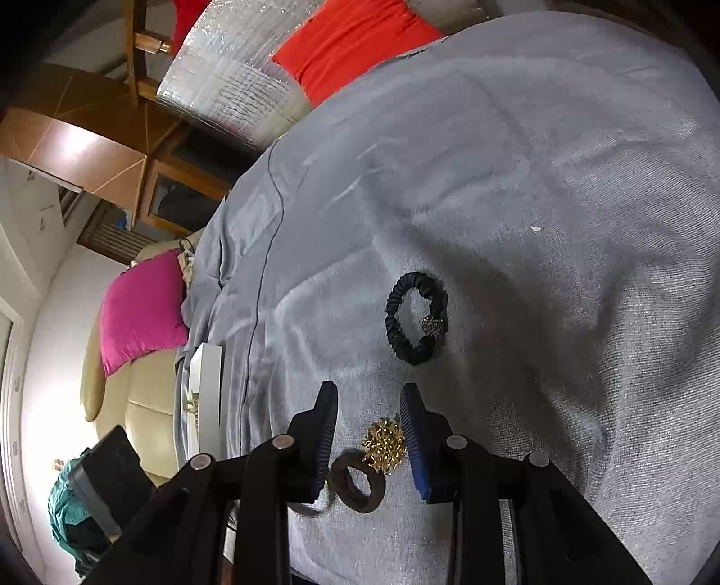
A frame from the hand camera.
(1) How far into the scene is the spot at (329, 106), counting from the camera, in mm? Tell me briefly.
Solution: Estimated at 534 mm.
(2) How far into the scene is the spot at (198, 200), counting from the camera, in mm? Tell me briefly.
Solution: Estimated at 939 mm.
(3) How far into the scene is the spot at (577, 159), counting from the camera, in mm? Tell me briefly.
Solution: Estimated at 132 mm.
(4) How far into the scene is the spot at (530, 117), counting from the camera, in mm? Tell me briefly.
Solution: Estimated at 170 mm.
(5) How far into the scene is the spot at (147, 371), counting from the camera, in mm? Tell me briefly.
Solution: Estimated at 675 mm.
